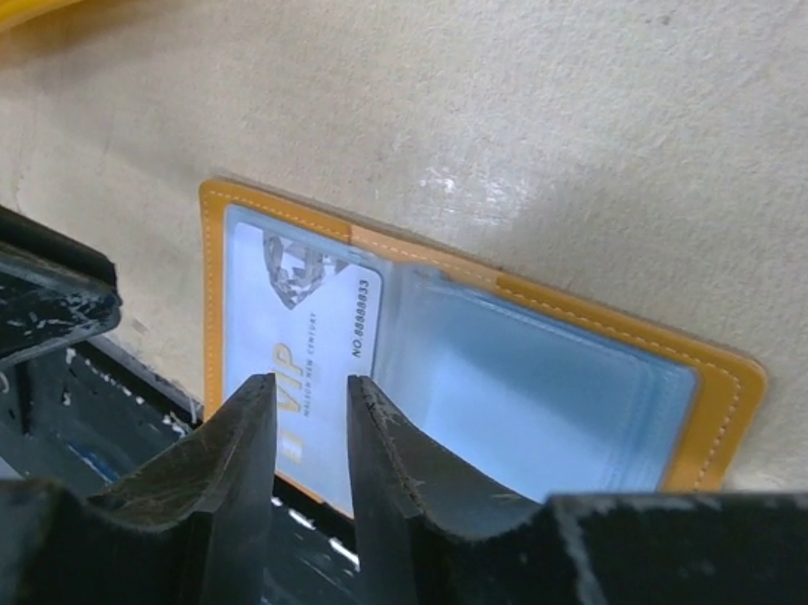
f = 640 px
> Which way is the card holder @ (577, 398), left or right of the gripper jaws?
Right.
